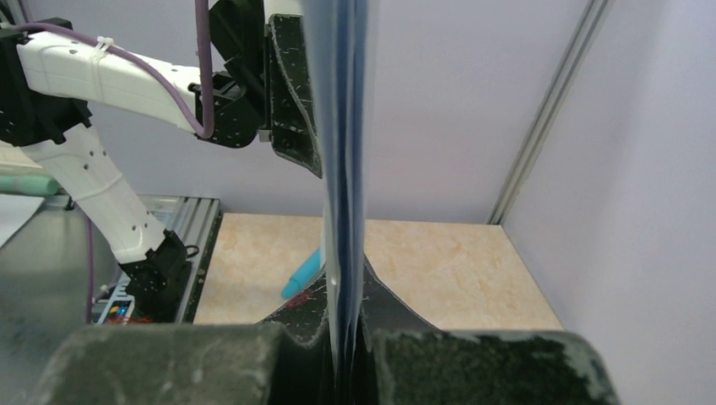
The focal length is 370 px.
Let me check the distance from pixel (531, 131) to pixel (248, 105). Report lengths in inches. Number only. 28.0
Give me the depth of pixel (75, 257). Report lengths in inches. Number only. 26.9
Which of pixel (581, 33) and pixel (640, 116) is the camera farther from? pixel (581, 33)
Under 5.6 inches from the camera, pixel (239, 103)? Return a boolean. False
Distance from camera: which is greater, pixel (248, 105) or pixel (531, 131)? pixel (531, 131)
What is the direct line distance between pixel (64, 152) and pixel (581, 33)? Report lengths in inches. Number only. 34.8
